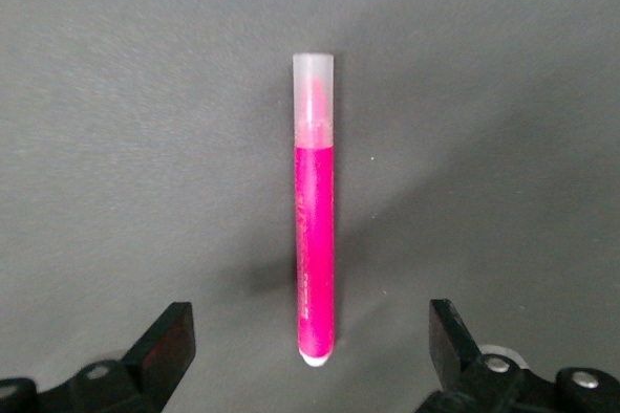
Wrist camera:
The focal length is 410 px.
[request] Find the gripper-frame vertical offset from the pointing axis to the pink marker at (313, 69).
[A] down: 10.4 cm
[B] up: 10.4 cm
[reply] [B] up: 10.4 cm
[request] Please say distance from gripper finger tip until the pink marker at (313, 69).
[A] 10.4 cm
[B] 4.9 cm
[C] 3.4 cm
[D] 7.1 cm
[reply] [A] 10.4 cm
